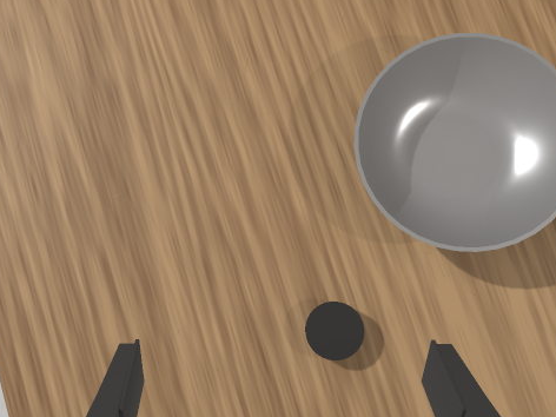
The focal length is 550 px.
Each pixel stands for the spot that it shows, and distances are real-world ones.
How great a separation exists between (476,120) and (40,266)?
1.194 feet

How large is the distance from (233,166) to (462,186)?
0.177 meters

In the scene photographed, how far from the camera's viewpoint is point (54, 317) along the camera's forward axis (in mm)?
428

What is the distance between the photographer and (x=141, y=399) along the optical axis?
16.34 inches

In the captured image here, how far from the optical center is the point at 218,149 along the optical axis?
44.5 centimetres

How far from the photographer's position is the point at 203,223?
0.436 meters

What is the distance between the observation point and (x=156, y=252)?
17.07 inches

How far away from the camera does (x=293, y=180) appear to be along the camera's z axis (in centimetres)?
43.9

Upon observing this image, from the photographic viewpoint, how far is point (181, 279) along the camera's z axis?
16.90 inches

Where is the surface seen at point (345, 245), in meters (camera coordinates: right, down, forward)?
(0.052, 0.029, 0.429)

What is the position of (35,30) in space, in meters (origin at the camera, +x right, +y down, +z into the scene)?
(-0.207, -0.152, 0.469)

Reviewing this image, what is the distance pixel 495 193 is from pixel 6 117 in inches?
15.74

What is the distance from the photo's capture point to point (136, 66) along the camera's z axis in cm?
46.0

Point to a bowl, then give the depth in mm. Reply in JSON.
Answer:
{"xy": [470, 141], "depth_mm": 434}

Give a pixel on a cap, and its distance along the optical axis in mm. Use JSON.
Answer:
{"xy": [335, 331], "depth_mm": 404}
